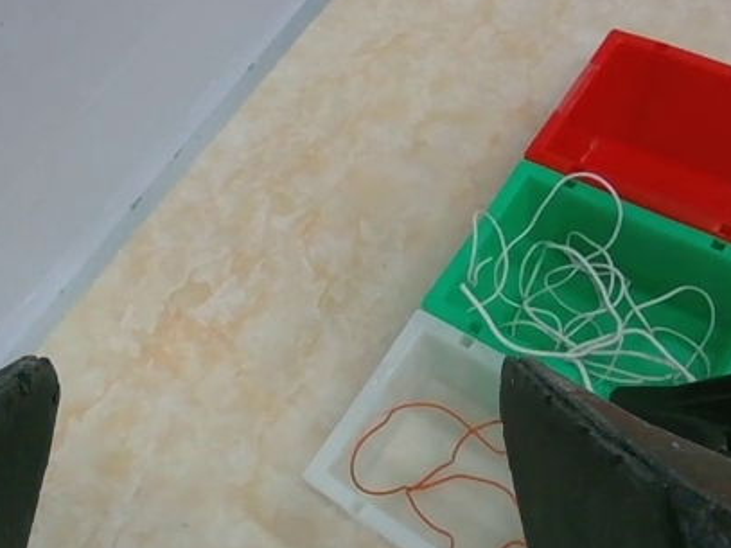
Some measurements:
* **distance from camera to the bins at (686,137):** 56.3 centimeters.
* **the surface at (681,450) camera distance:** 10.3 centimeters.
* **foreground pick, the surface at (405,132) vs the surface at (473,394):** The surface at (473,394).
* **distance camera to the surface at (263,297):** 57.5 centimeters.
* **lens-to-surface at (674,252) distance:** 47.7 centimeters.
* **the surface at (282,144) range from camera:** 63.8 centimeters.
